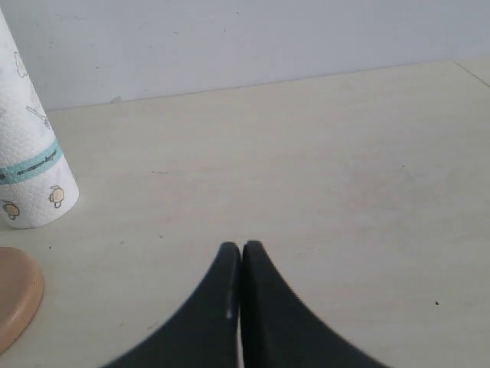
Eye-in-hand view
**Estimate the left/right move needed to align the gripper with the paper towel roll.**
211 mm to the left

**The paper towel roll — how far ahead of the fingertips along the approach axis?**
269 mm

